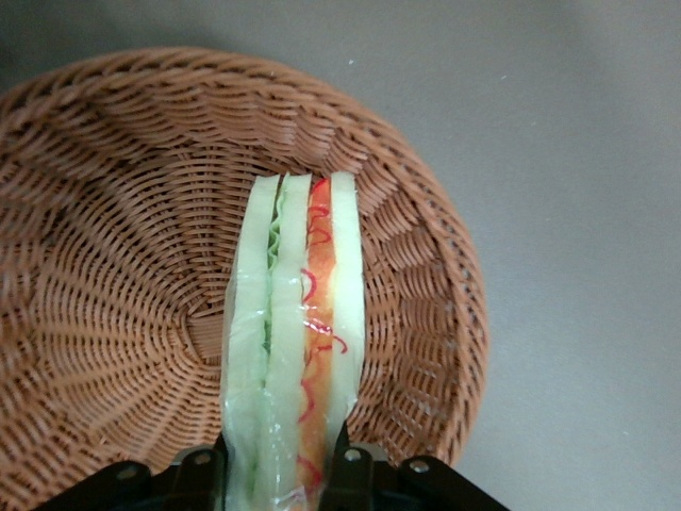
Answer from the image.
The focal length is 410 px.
Input: Along the viewing direction, how far away is the basket @ (118,267)?
A. 979 mm
B. 233 mm
C. 478 mm
Output: B.
Input: Let me know the depth of the sandwich @ (293,320).
A. 268 mm
B. 66 mm
C. 33 mm
D. 133 mm
Output: D.
Input: How far away from the viewer does the surface at (569,64) sit?
A. 117 mm
B. 253 mm
C. 1192 mm
D. 549 mm
Output: B.
Input: Tell me how far into the scene the surface at (490,262) sits, measured from the camera.
A. 269 mm
B. 159 mm
C. 454 mm
D. 766 mm
Output: A.
